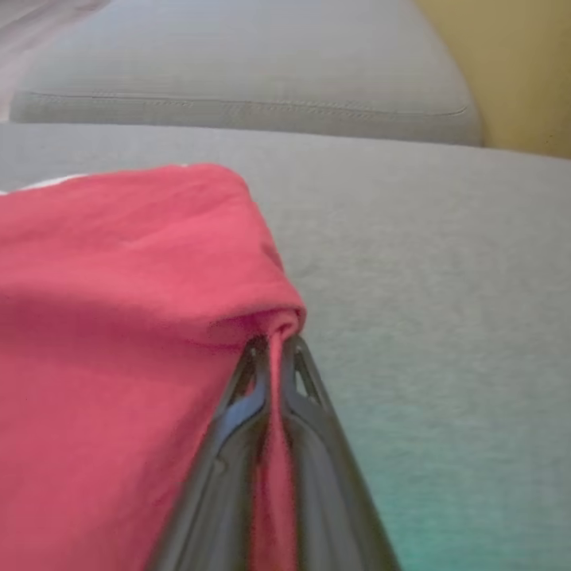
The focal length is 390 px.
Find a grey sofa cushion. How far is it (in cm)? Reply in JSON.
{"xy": [332, 67], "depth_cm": 43.9}
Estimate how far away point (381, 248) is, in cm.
19.5
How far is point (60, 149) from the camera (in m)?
0.262
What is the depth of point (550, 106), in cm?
38.4
